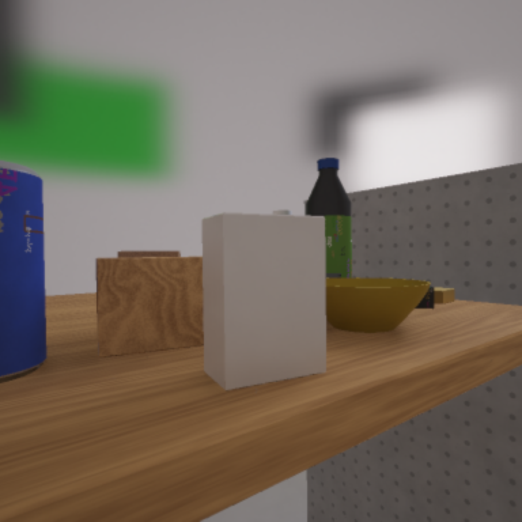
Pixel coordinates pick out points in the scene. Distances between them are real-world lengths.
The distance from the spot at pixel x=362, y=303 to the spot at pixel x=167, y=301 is 6.0 inches.
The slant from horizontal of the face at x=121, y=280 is 90°.
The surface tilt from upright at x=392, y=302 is 33°.
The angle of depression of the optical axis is 1°.
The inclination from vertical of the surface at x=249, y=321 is 0°.
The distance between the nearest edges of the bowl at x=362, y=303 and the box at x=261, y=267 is 2.7 inches.
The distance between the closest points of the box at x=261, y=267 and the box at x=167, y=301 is 2.4 inches.
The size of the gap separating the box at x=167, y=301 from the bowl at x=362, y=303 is 3.0 inches.
